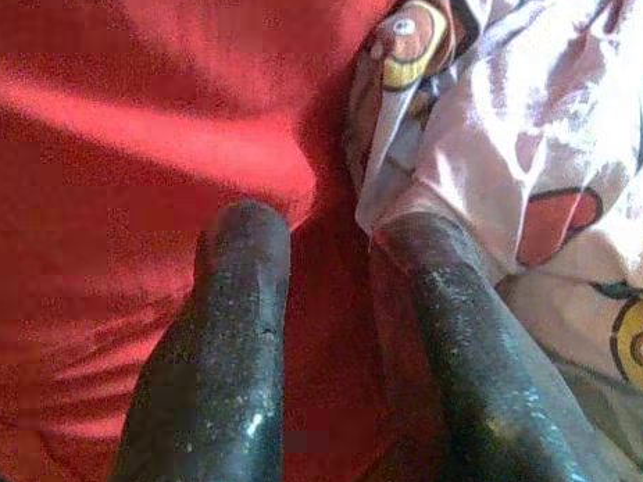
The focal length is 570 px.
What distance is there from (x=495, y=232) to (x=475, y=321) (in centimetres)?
27.0

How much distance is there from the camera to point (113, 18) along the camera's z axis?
0.131 metres

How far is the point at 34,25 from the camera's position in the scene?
0.390 feet

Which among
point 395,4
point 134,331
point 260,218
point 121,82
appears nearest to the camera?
point 260,218

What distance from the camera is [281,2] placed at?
18.3 centimetres

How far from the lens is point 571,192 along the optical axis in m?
0.322

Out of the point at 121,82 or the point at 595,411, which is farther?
the point at 595,411

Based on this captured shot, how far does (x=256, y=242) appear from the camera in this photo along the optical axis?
83 mm

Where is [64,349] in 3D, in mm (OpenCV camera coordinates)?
(-114, 48, 243)

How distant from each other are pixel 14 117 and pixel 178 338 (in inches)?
3.85

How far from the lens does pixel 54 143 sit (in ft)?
0.480

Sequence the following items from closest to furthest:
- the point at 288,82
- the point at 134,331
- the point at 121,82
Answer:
the point at 121,82, the point at 288,82, the point at 134,331

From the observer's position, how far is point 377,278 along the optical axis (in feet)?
0.321

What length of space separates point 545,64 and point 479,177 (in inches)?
3.37

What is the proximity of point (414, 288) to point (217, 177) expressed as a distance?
0.157 meters

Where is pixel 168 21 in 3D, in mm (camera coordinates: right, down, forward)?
(-42, -59, 146)

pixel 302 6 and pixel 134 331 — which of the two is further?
pixel 134 331

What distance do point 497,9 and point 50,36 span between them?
0.297m

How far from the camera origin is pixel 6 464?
0.325m

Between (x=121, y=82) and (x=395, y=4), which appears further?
(x=395, y=4)

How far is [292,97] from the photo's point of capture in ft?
0.828

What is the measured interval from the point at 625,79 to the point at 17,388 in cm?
36.4

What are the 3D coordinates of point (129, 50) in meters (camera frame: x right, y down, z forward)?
(-0.051, -0.051, 0.144)
